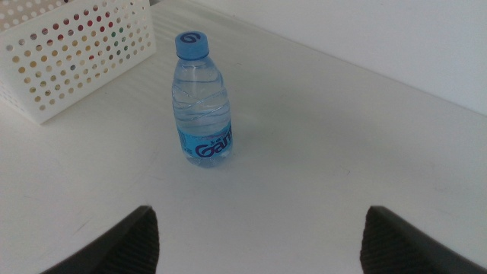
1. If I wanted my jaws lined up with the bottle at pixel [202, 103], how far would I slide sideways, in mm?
left 50mm
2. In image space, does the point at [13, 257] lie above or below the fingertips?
below
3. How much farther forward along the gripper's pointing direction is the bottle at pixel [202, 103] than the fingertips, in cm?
24.5cm
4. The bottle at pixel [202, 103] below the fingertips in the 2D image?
no
